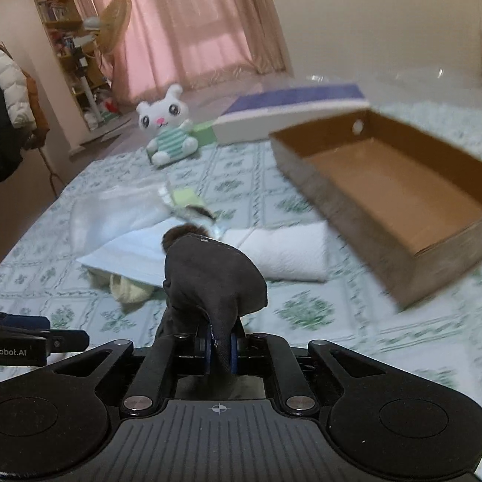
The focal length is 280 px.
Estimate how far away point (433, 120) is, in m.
0.442
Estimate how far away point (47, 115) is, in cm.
136.5
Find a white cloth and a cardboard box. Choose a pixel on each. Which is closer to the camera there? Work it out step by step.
White cloth: pixel (292, 253), depth ~ 26.0 cm
Cardboard box: pixel (253, 116), depth ~ 54.3 cm
Comparison: 26.0 < 54.3
Answer: white cloth
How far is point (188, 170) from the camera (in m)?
0.552
